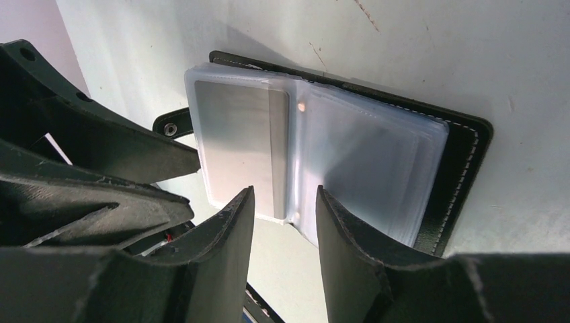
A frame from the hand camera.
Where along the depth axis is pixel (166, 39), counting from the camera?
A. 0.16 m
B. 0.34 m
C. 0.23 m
C

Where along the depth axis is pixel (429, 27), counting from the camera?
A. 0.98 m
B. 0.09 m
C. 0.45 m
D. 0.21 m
B

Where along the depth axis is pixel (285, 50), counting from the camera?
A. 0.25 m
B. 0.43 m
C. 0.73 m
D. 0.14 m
D

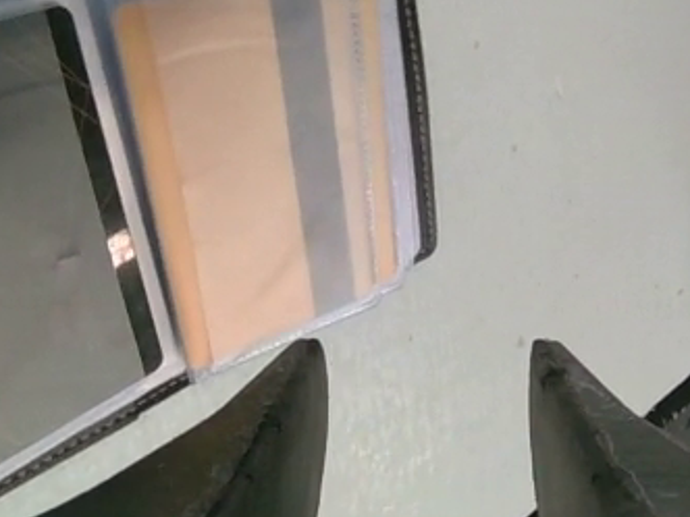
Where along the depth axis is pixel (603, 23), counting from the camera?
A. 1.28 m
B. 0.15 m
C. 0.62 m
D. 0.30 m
D

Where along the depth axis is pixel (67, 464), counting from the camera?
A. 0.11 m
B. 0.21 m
B

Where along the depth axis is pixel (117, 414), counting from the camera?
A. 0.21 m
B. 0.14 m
A

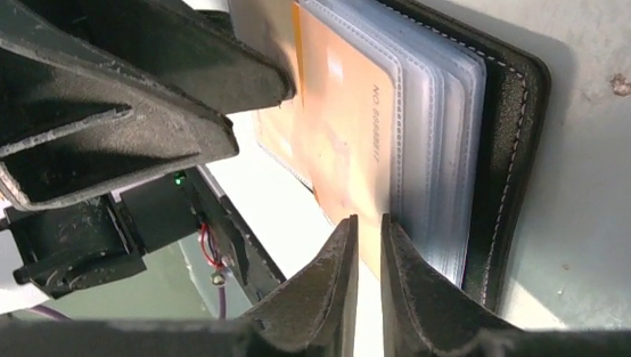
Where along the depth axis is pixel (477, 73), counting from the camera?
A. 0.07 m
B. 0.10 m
B

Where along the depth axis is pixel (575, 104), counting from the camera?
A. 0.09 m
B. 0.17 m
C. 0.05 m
A

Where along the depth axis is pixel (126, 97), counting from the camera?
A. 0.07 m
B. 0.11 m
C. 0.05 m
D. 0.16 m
D

